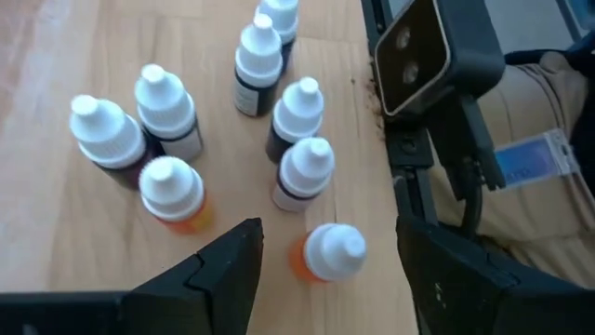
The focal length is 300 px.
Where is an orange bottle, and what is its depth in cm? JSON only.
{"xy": [327, 254], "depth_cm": 8.5}
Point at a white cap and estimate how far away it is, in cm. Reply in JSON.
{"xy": [106, 130], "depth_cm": 8.4}
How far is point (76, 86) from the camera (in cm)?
12.8
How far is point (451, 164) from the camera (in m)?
0.126
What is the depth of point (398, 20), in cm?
13.7
